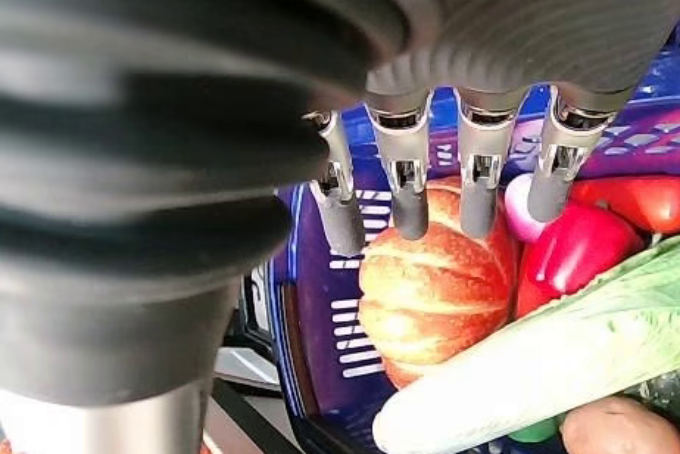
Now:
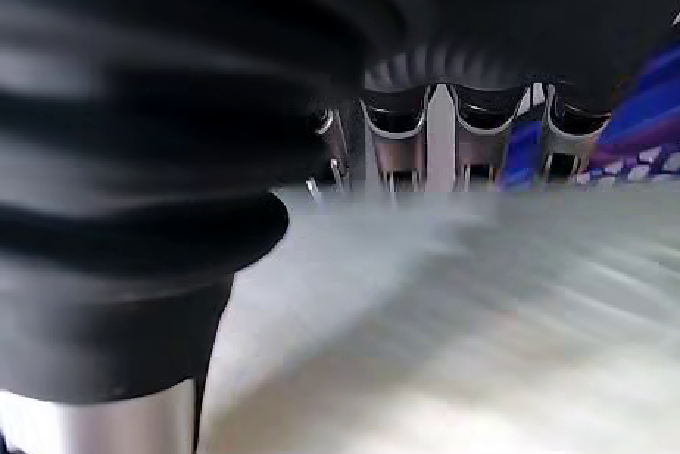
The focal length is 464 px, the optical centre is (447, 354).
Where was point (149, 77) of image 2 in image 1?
on the gripper
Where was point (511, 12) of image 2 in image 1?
on the gripper
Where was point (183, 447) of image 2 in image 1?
on the gripper
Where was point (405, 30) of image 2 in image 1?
on the gripper
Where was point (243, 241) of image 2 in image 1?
on the gripper
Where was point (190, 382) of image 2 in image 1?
on the gripper
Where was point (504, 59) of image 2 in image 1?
on the gripper
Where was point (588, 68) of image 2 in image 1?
on the gripper
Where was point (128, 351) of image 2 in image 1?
on the gripper
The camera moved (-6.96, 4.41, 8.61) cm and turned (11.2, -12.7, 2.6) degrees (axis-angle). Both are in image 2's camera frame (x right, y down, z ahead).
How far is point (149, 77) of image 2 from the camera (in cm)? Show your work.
In image 1: it moves with the camera, so can't triangulate
Depth ~ 4.3 cm
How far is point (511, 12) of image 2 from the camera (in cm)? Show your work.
In image 1: it moves with the camera, so can't triangulate
Depth ~ 6.7 cm
